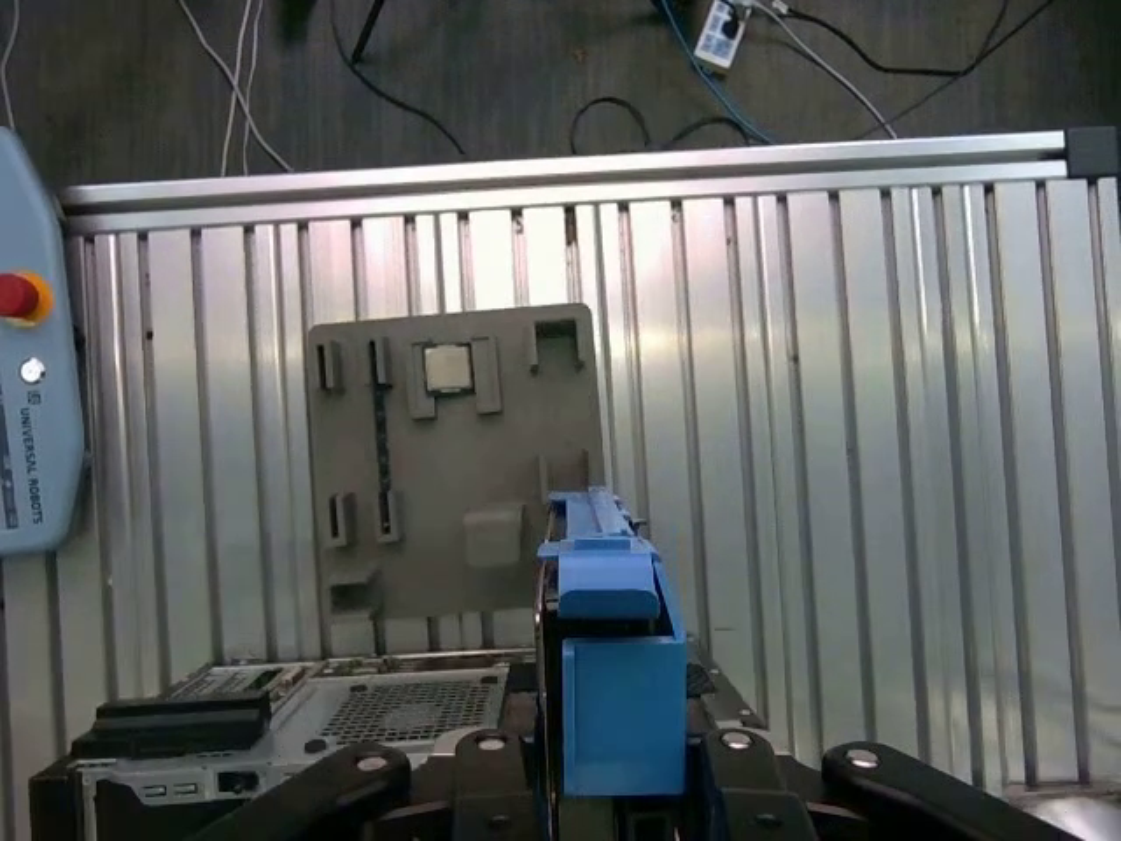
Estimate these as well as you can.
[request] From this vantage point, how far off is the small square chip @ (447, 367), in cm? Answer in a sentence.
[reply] The distance between the lens and the small square chip @ (447, 367) is 49.8 cm.
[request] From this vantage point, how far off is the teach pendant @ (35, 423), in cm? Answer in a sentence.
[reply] The distance between the lens and the teach pendant @ (35, 423) is 47.3 cm.
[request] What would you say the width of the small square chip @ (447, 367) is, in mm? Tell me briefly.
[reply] The small square chip @ (447, 367) is approximately 34 mm in width.
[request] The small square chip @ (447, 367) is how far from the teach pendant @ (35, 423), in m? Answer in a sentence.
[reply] Measured point to point, the teach pendant @ (35, 423) and the small square chip @ (447, 367) are 0.284 m apart.
